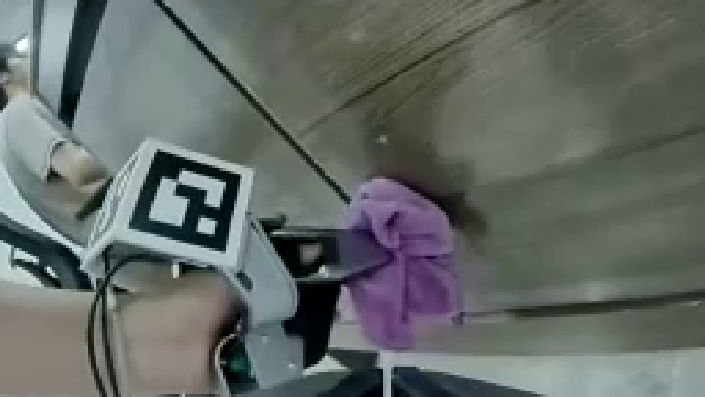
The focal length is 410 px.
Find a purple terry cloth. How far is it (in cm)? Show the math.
Location: (417, 288)
Edge pixels: (403, 186), (403, 348)
Size in pixels = 348 - 186 = 162 px
Real size ≈ 12.0 cm
Distance from the camera = focal length * real size / size in pixels = 410 * 12.0 / 162 = 30.4 cm
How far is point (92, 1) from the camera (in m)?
0.315
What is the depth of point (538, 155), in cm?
24.4
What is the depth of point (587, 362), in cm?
48.1
